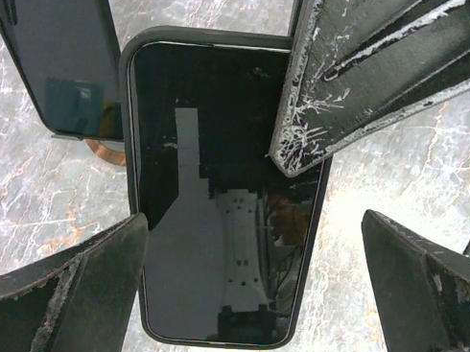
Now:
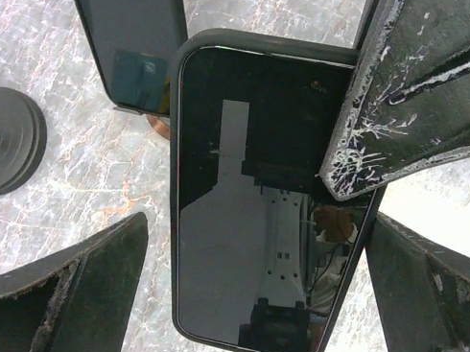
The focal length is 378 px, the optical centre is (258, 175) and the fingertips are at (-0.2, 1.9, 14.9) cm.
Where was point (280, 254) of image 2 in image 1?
[240, 261]
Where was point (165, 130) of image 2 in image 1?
[108, 155]
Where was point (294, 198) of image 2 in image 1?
[249, 204]
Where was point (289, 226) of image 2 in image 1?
[245, 234]
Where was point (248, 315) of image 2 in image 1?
[215, 323]
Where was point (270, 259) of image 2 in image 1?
[230, 268]
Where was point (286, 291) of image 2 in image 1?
[248, 296]
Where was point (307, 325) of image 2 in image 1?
[273, 328]
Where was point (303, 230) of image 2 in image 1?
[261, 236]
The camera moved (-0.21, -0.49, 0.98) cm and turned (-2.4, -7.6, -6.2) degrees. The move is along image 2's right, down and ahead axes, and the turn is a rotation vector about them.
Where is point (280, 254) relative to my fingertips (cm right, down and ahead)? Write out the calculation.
Same point in image 1: (240, 261)
Lens distortion: small
Without the rotation = (240, 261) rotated by (2.4, 7.6, 6.2) degrees = (282, 245)
Shift in y = 245 - 254 = -9 px, too small to triangulate
Depth by eye ≈ 14.7 cm
Right of the camera = (x - centre x) · depth / focal length = (280 - 258) · 14.7 / 378 = 0.9 cm
Down from the camera = (y - centre y) · depth / focal length = (254 - 175) · 14.7 / 378 = 3.1 cm
From the fingertips = (right, down, depth) - fingertips = (0.9, 3.1, 14.7) - (-0.2, 1.9, 14.9) = (1.1, 1.2, -0.2) cm
Would closing now pinch that exact spot? yes
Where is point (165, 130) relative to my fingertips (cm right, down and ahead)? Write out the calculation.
Same point in image 1: (108, 155)
Lens distortion: small
Without the rotation = (108, 155) rotated by (2.4, 7.6, 6.2) degrees = (167, 127)
Shift in y = 127 - 130 = -3 px, too small to triangulate
Depth by eye ≈ 35.1 cm
Right of the camera = (x - centre x) · depth / focal length = (165 - 258) · 35.1 / 378 = -8.6 cm
Down from the camera = (y - centre y) · depth / focal length = (130 - 175) · 35.1 / 378 = -4.2 cm
From the fingertips = (right, down, depth) - fingertips = (-8.6, -4.2, 35.1) - (-0.2, 1.9, 14.9) = (-8.4, -6.1, 20.2) cm
Would closing now pinch that exact spot? no
